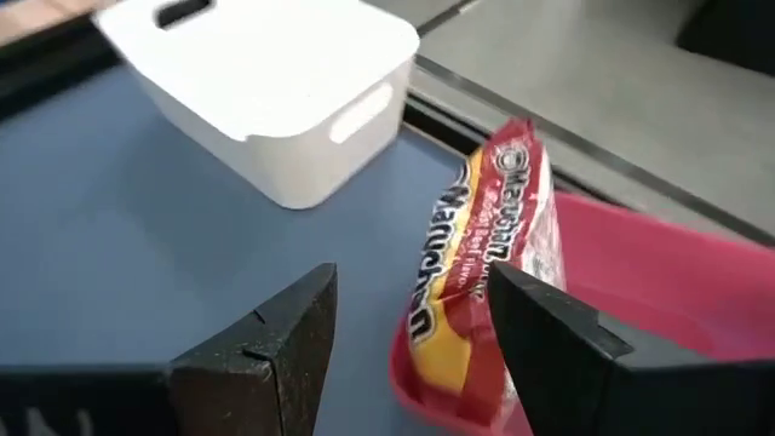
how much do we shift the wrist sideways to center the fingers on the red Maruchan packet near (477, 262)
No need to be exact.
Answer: right: 26 millimetres
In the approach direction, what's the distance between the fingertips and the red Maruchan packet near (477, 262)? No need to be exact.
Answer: about 41 millimetres
